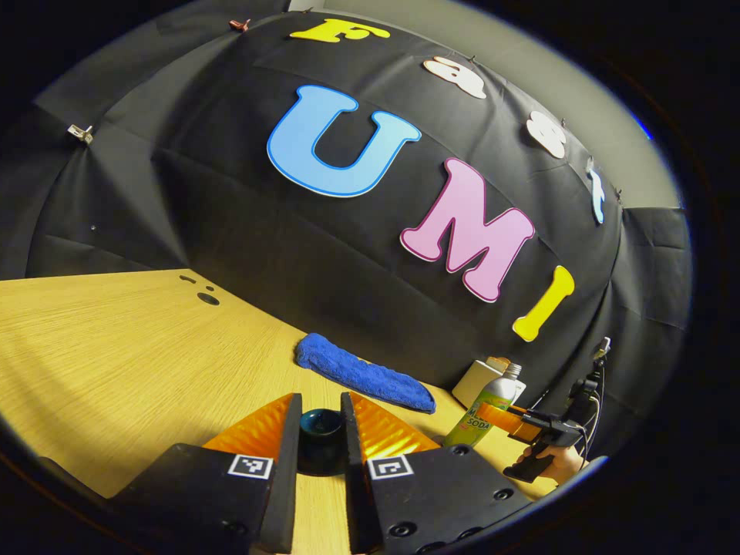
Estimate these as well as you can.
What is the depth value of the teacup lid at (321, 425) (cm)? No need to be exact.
10 centimeters
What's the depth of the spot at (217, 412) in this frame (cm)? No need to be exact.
18 centimeters
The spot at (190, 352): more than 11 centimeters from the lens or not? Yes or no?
yes
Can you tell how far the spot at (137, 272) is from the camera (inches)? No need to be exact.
15 inches
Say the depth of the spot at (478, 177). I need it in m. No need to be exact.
0.64 meters
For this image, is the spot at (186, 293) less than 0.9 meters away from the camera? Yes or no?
yes
